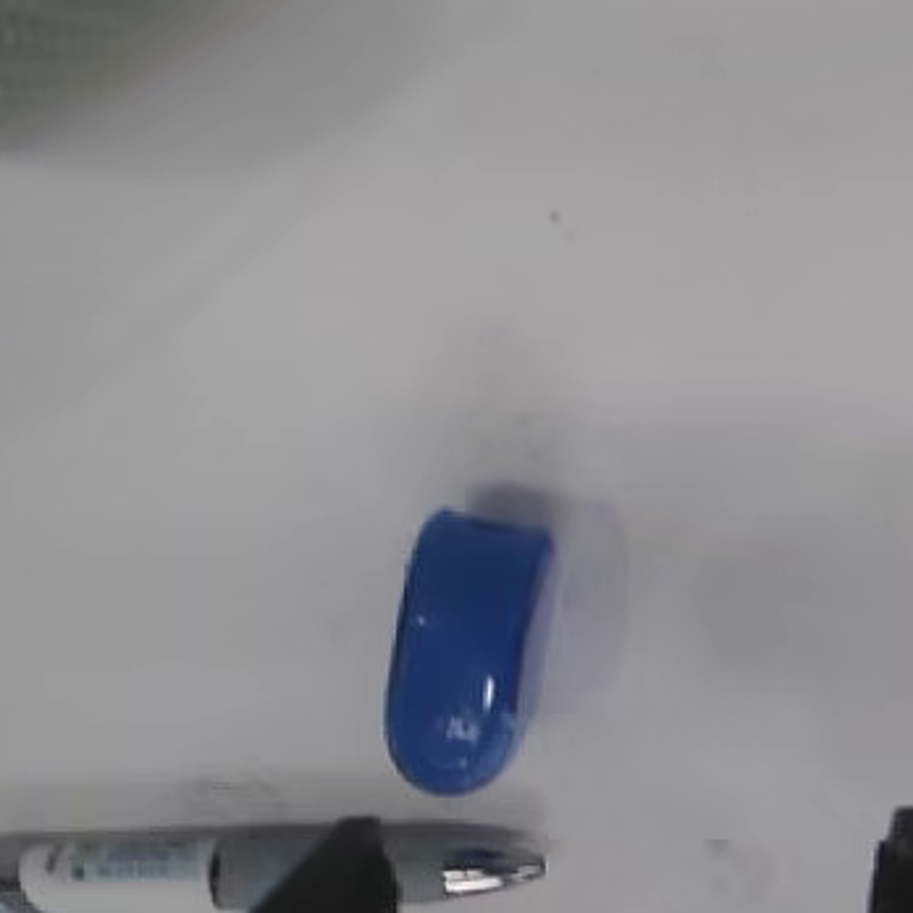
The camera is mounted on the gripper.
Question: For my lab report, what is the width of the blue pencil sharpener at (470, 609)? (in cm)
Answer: 2cm

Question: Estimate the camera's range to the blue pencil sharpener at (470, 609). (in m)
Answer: 0.18m

